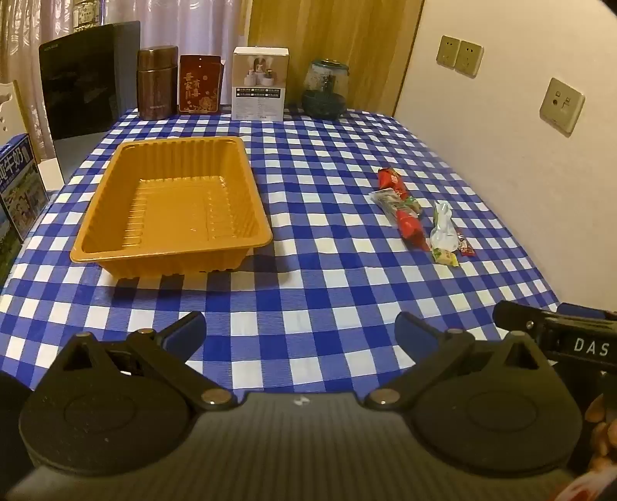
[request] How far into the scene is the spot at (225, 158), counting from the camera? Reply in plain English.
[reply] Around 46.1 cm.
[request] How far into the scene is the spot at (513, 256), counting from the camera? Reply in plain English.
[reply] Around 42.6 cm.
[request] How far into the scene is the spot at (390, 37), counting from the camera? Reply in plain English.
[reply] Around 68.6 cm.
[request] How far into the scene is the spot at (248, 27), counting from the camera? Reply in plain English.
[reply] Around 61.2 cm.
